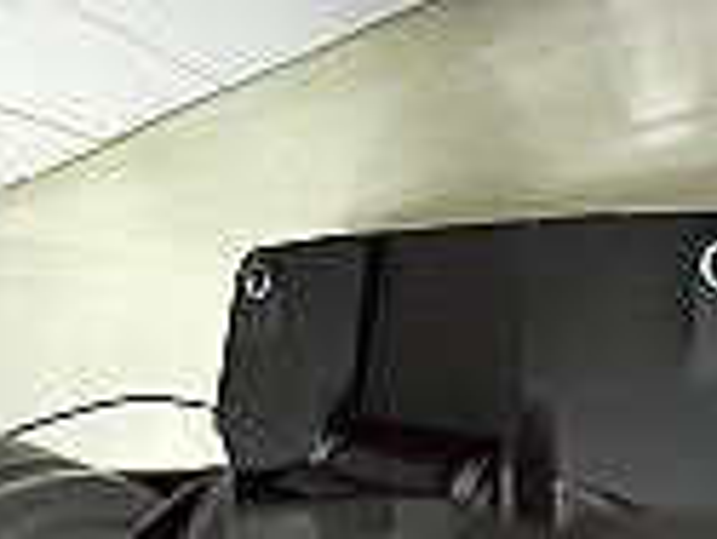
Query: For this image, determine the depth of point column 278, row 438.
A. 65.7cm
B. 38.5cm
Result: A.
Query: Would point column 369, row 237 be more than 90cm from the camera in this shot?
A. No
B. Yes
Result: A.
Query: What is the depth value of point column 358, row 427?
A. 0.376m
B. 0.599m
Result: B.
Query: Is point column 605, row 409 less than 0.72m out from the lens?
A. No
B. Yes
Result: B.
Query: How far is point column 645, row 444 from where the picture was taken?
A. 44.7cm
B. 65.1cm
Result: A.
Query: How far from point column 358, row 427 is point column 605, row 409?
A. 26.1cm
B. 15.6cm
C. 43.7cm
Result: A.
